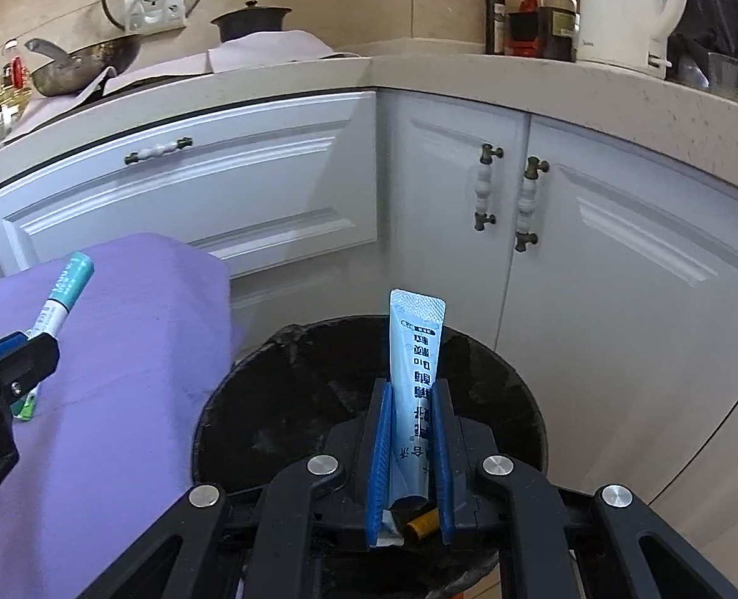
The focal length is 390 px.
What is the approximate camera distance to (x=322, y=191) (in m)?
0.69

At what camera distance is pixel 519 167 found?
0.42 metres

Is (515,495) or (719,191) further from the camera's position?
(719,191)

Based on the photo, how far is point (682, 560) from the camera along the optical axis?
3.8 centimetres

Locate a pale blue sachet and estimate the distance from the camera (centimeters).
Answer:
[415,369], 12.9 centimeters

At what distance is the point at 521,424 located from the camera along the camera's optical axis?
27.4 cm

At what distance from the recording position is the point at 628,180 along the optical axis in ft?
0.94

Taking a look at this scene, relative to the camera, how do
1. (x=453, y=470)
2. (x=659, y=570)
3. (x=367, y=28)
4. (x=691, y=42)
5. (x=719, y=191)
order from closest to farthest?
(x=659, y=570) < (x=453, y=470) < (x=719, y=191) < (x=691, y=42) < (x=367, y=28)

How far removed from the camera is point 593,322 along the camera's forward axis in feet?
1.24

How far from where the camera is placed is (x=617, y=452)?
0.38 meters

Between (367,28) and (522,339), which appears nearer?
(522,339)

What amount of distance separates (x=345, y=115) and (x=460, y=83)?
0.26m

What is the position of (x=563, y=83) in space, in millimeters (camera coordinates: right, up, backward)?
(178, 206, -288)

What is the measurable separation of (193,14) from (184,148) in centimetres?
69.6

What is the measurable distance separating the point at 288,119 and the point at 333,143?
96mm

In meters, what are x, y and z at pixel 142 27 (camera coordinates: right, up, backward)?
(-0.669, 0.753, -0.737)

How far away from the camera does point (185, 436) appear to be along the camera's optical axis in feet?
0.72

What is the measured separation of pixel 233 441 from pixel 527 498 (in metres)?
0.30
